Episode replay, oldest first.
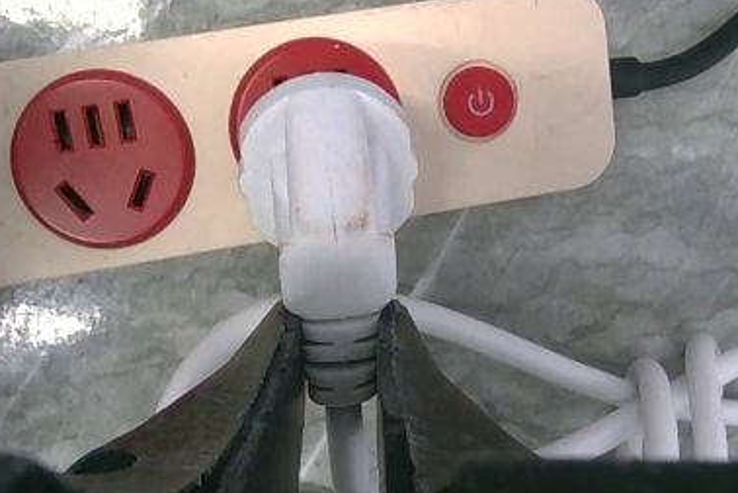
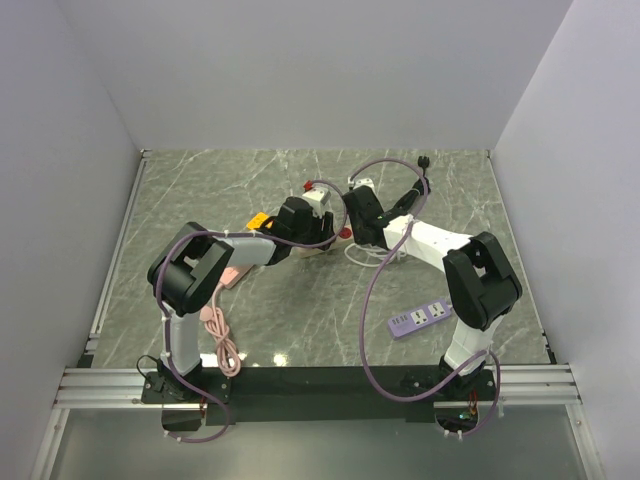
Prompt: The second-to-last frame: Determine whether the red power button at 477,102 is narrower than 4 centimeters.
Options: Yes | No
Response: Yes

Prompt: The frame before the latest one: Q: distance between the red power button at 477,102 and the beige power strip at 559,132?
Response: 2.0 centimeters

